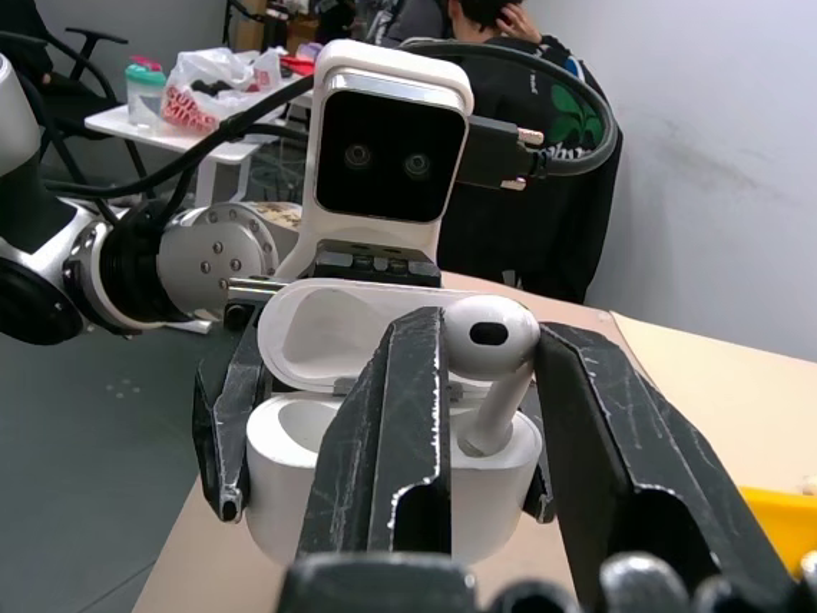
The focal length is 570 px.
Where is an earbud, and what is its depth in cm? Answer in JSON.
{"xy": [492, 332], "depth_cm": 9.7}
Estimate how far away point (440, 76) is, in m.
0.155
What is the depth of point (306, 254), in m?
0.179
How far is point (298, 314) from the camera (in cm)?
13.1
